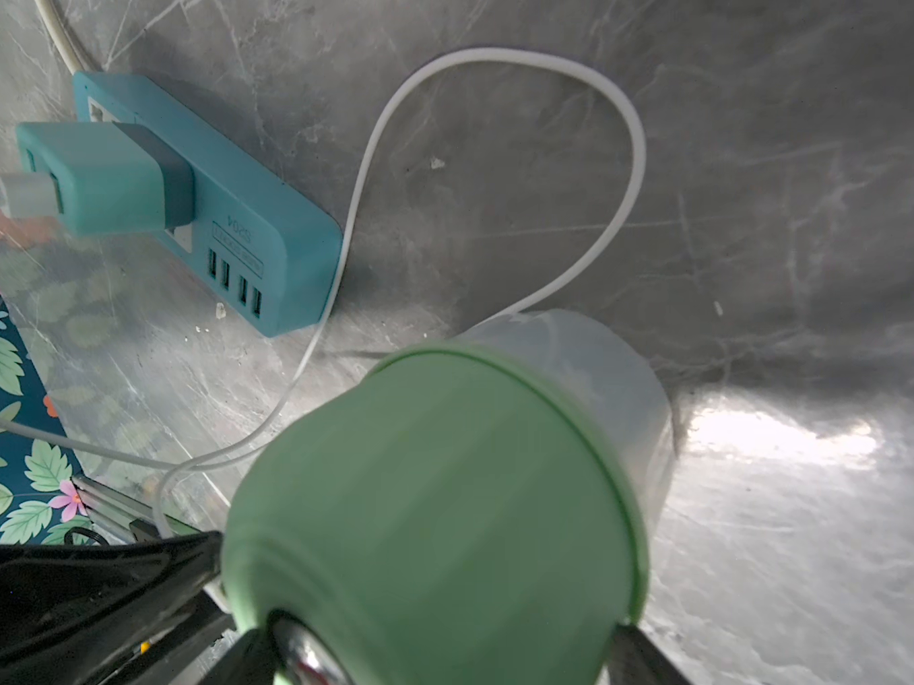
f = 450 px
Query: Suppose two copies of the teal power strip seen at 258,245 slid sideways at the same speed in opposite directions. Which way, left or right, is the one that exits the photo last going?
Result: right
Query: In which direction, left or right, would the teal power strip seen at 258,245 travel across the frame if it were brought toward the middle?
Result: right
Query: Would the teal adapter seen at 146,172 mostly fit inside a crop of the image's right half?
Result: no
